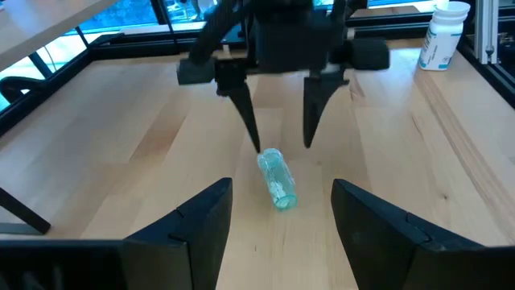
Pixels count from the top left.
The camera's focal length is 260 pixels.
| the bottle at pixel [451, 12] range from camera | 34.2 cm. |
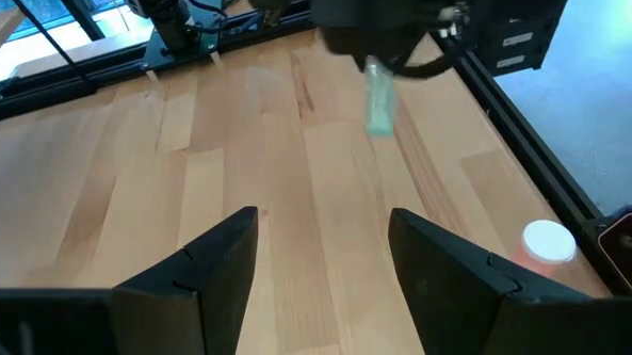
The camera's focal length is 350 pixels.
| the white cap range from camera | 20.3 cm. |
